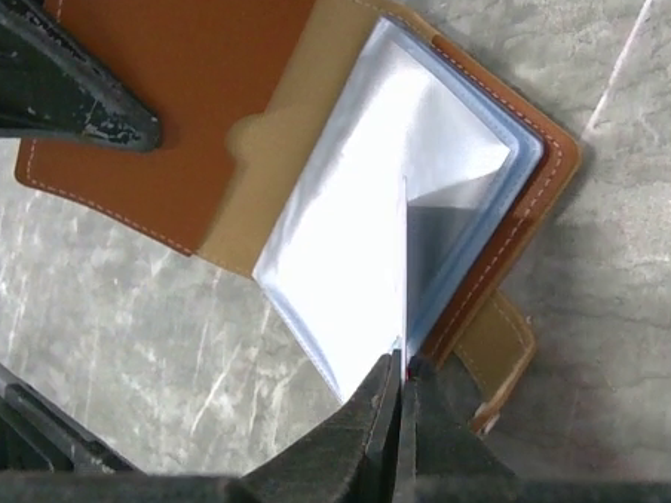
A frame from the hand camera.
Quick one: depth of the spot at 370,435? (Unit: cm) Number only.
9.3
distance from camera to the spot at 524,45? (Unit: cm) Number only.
16.2
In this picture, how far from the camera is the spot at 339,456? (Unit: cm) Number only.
8.5
